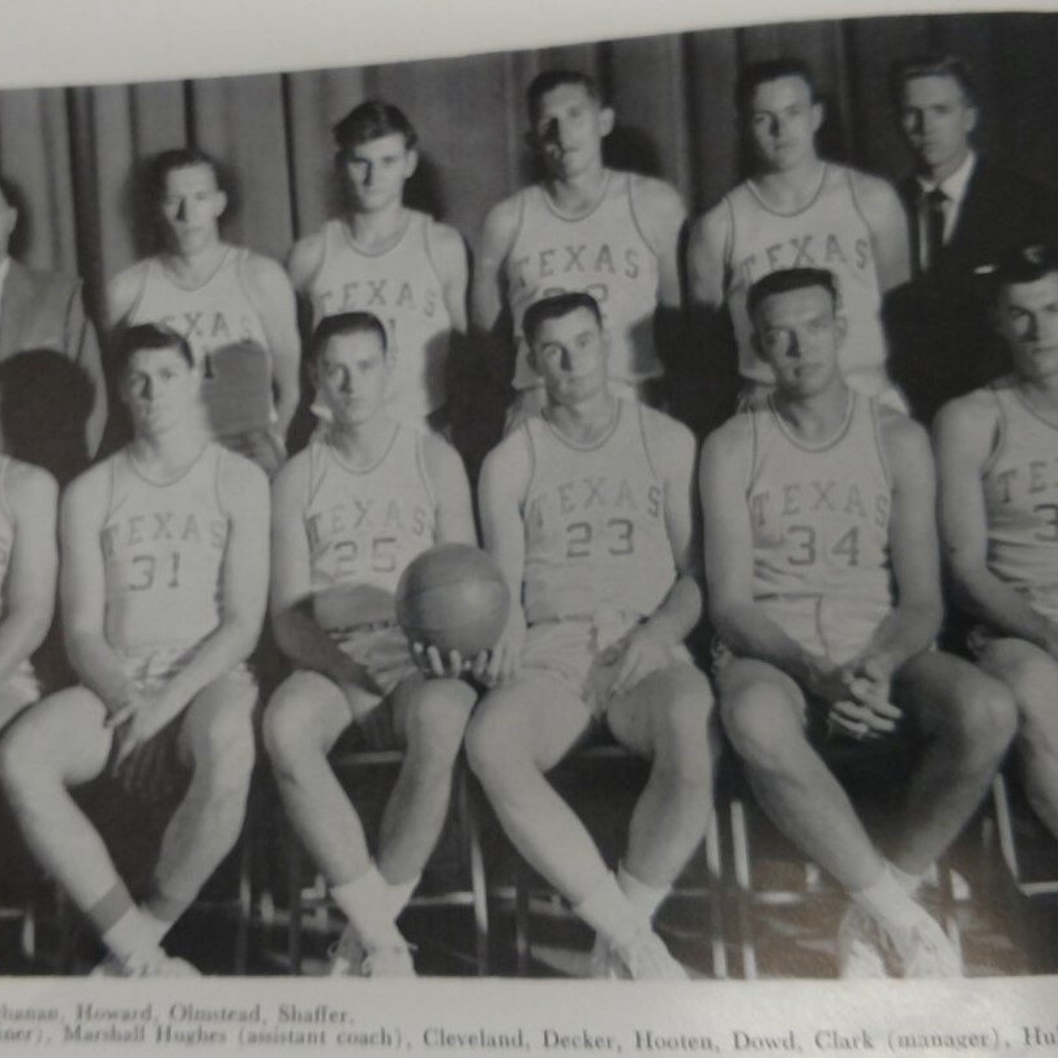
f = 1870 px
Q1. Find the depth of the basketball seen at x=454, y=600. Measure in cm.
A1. The estimated depth of the basketball seen at x=454, y=600 from the camera is 378.4 centimetres.

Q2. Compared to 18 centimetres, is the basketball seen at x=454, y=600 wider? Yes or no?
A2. Yes

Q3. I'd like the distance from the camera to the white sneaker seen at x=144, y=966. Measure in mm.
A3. From the viewpoint of this photo, the white sneaker seen at x=144, y=966 is 3728 millimetres away.

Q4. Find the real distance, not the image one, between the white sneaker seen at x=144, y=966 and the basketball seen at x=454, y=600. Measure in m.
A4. The estimated distance from the basketball seen at x=454, y=600 to the white sneaker seen at x=144, y=966 is 0.957 metres.

